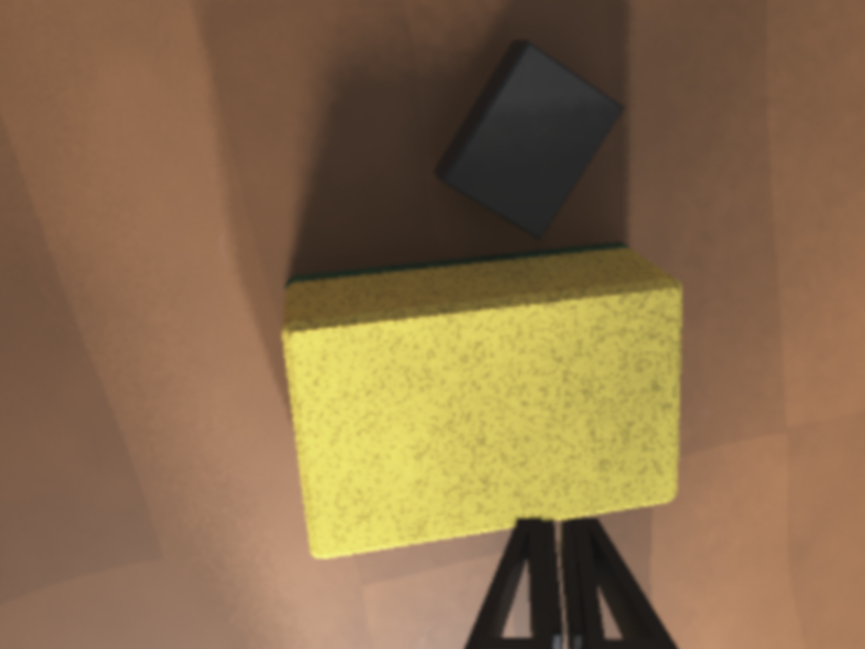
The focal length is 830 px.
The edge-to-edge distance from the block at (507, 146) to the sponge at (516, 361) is 0.3 in.
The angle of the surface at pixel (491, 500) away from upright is 90°.
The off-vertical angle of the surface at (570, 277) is 0°.
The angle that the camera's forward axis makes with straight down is 22°.
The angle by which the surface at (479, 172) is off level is 0°.
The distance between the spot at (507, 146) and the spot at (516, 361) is 2.1 in.
